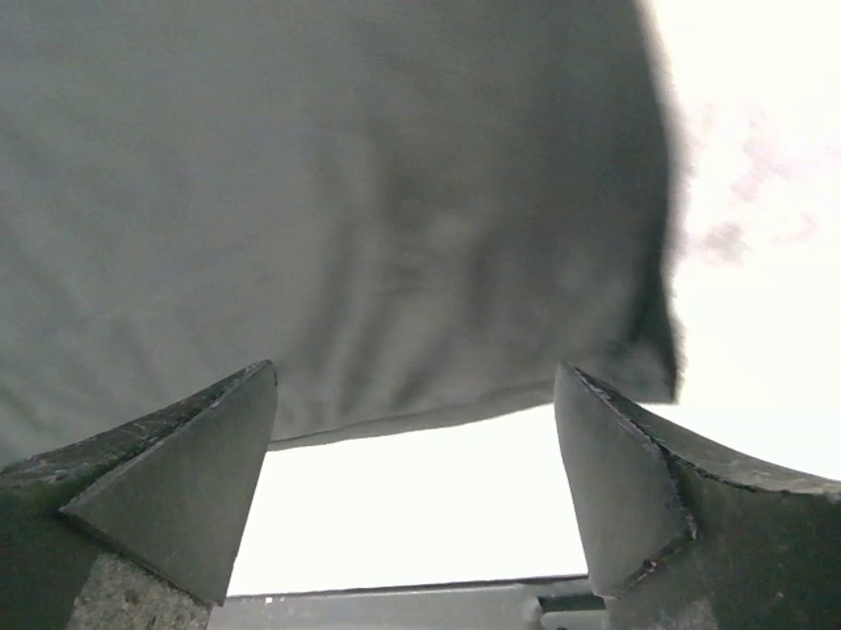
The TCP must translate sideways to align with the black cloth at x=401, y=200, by 0.006 m left.
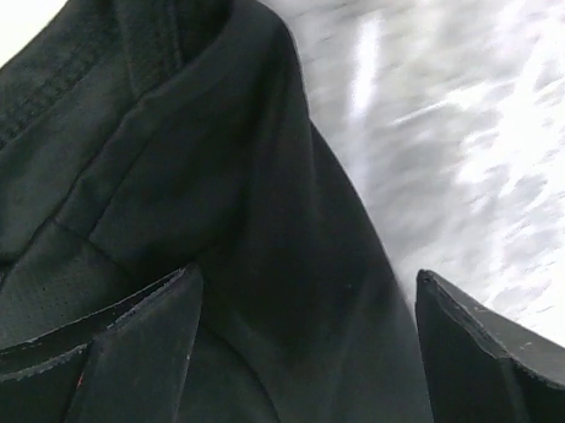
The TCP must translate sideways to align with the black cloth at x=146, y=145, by 0.043 m left.
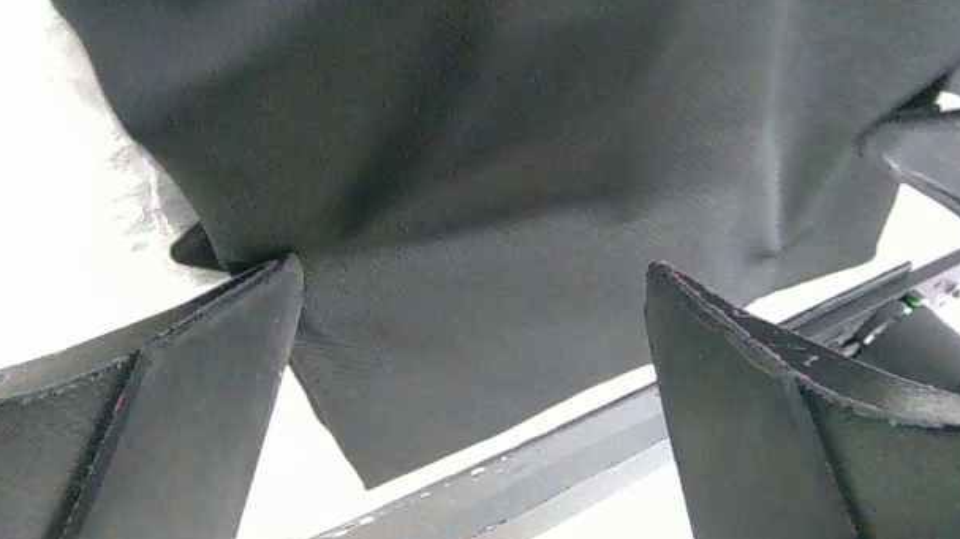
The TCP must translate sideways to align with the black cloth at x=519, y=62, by 0.011 m right.
